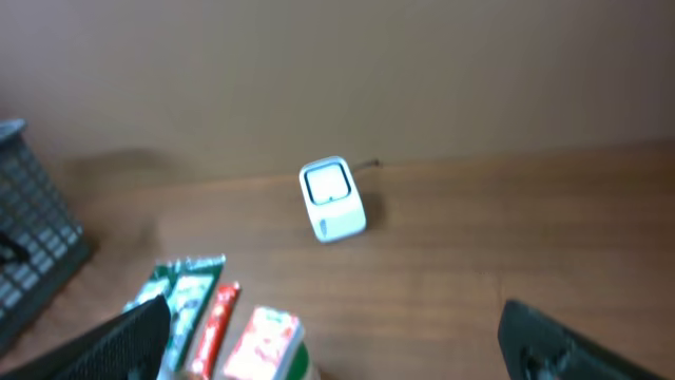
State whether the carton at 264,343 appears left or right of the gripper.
Left
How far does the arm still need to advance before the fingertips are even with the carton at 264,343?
~17.1 cm
